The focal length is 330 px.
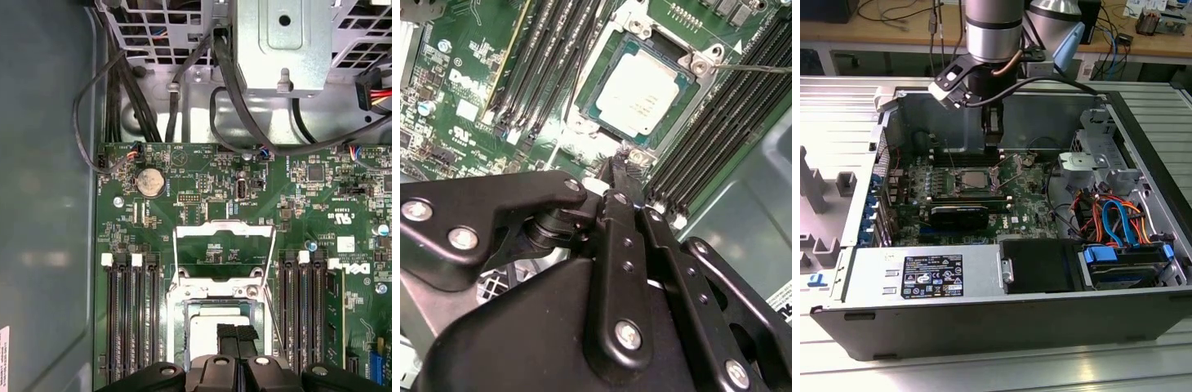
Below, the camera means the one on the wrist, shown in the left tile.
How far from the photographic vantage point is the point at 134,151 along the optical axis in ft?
0.73

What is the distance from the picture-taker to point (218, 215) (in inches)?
9.38

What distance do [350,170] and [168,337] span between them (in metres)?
0.18

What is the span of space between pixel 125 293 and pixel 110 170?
0.290 feet

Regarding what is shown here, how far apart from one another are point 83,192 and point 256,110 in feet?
0.48

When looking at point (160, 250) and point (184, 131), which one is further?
point (184, 131)

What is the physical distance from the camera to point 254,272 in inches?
9.23

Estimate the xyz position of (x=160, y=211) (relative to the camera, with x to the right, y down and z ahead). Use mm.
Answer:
(-26, 12, 239)

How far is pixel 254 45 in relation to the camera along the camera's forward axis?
0.16m

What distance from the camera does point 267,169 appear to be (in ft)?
0.79

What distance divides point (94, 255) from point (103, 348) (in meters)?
0.07

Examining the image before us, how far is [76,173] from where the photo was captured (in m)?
0.21

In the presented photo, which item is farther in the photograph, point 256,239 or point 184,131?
point 184,131

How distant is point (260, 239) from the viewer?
23.7 centimetres

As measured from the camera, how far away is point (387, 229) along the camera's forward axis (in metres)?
0.23

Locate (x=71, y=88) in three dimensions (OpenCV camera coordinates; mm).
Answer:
(-76, -66, 202)

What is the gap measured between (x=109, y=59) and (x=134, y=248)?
142mm

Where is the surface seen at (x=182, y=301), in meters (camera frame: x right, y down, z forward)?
(-0.010, 0.076, 0.232)

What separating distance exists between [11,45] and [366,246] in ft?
0.81

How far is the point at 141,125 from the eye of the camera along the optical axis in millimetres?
254

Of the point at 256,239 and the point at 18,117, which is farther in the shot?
the point at 256,239
